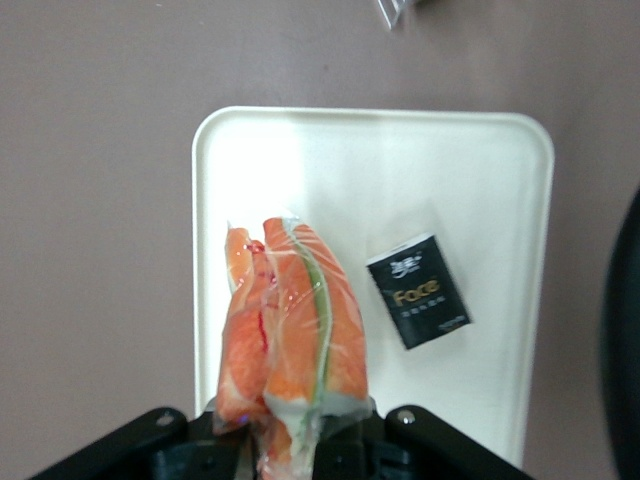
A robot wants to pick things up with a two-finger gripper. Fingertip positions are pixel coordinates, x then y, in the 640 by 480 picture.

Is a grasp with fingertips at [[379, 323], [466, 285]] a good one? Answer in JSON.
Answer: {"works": true}

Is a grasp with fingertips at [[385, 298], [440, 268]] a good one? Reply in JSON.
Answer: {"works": false, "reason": "too_narrow"}

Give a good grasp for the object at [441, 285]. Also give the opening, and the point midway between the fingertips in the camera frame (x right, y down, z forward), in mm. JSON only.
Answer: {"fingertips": [[369, 306], [459, 265]], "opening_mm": 75, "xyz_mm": [69, 36, 298]}

